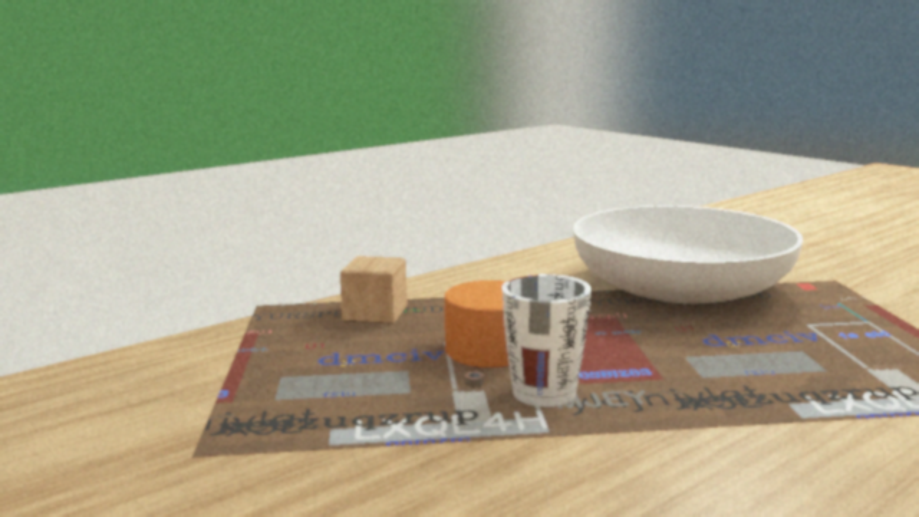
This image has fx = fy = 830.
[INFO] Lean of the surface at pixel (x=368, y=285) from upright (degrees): 0°
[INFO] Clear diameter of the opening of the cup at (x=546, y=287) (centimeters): 4.1 centimeters
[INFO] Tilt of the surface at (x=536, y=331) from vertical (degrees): 5°
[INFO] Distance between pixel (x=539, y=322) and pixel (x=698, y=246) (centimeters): 29.2 centimeters
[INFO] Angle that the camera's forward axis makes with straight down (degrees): 73°
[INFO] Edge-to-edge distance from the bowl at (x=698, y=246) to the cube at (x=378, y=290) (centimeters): 12.2 centimeters
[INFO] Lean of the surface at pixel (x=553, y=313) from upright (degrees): 3°
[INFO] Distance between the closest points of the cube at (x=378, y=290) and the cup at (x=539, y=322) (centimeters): 11.5 centimeters
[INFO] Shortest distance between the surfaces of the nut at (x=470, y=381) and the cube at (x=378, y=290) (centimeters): 10.0 centimeters
